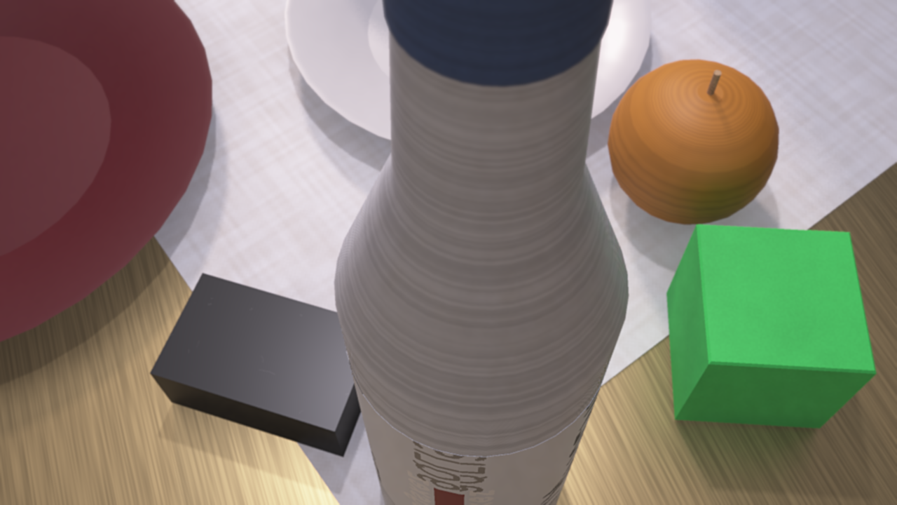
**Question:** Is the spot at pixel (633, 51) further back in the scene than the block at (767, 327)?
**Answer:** Yes

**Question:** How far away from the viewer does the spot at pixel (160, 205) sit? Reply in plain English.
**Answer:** From the lens, the spot at pixel (160, 205) is about 13.3 inches away.

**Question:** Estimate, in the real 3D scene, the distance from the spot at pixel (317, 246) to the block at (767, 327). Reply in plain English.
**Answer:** distance from the spot at pixel (317, 246) to the block at (767, 327) is roughly 6.6 inches

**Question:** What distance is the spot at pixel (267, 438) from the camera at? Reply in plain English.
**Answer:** In this image, the depth of the spot at pixel (267, 438) is roughly 12.2 inches.

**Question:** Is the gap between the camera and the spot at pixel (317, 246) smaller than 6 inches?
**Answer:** No

